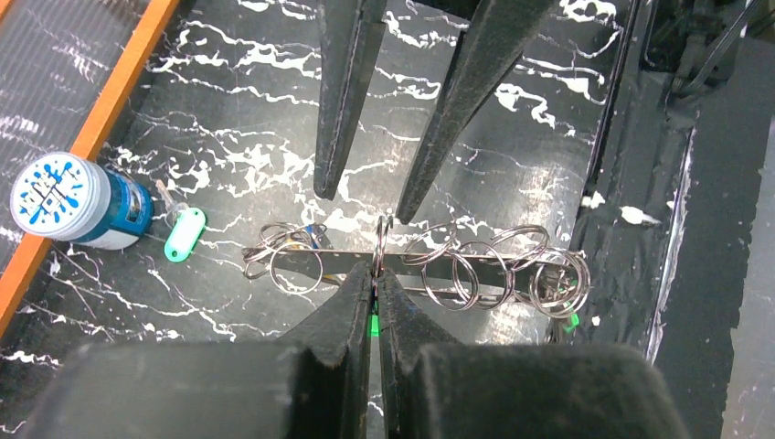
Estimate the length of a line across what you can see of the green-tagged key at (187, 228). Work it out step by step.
Real size ≈ 4.9 cm
Opposite edges: (173, 261), (196, 209)
Size in the image = √((196 - 173)² + (261 - 209)²) = 57 px
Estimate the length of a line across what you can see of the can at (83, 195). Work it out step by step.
Real size ≈ 6.1 cm
Opposite edges: (72, 242), (92, 163)
Size in the image = √((92 - 72)² + (242 - 163)²) = 81 px
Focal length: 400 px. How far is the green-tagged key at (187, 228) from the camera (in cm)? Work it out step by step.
Depth = focal length × real size / size in the image = 400 × 4.9 / 57 = 34.4 cm
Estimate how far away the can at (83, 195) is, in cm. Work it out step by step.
Depth = focal length × real size / size in the image = 400 × 6.1 / 81 = 30.1 cm
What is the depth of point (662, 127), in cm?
32.7
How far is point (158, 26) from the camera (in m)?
0.37
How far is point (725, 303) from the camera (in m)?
0.29
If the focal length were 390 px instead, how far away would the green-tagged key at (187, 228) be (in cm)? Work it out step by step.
Depth = focal length × real size / size in the image = 390 × 4.9 / 57 = 33.5 cm
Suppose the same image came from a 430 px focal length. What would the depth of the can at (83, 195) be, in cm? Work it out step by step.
Depth = focal length × real size / size in the image = 430 × 6.1 / 81 = 32.4 cm
